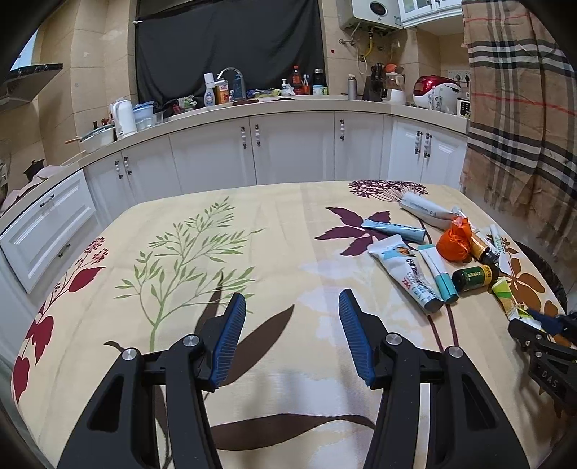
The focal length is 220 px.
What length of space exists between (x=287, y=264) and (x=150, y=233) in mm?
244

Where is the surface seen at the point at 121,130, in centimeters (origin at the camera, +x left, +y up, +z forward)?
(107.6, 70.8, 94.8)

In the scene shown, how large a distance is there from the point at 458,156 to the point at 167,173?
1.408 m

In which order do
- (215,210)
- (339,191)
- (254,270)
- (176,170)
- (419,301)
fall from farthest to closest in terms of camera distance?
(176,170)
(339,191)
(215,210)
(254,270)
(419,301)

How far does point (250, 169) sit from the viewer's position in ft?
3.690

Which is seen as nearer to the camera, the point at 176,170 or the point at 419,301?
the point at 419,301

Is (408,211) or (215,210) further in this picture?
(215,210)

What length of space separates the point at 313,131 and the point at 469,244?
102.5 centimetres

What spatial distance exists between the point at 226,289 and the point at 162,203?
0.325m

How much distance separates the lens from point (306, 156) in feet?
3.689

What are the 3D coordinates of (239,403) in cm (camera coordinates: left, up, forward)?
(3.6, -11.1, 12.0)

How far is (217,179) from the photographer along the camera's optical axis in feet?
3.701

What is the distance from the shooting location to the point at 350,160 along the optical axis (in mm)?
1165

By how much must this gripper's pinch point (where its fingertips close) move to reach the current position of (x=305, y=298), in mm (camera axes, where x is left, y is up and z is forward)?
(-13, -17, 68)

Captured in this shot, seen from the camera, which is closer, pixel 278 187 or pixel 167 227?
pixel 167 227

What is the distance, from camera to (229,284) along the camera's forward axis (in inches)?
8.52

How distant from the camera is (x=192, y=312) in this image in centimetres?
18.6

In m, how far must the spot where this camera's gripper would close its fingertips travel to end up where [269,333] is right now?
0.058

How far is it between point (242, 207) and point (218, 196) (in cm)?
8.7

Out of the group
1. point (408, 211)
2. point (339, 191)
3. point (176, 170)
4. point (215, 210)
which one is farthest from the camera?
point (176, 170)

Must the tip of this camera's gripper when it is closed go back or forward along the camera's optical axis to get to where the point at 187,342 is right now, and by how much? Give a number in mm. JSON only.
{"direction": "back", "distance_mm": 58}

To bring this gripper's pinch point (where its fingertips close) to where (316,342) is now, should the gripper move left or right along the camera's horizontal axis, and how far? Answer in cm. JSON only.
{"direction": "right", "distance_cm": 2.0}

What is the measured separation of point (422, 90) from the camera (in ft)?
2.794

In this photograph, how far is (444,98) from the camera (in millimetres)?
741

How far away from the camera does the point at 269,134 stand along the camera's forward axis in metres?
1.028

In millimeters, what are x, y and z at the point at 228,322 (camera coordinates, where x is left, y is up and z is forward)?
(28, -35, 90)

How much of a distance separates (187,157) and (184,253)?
98.4cm
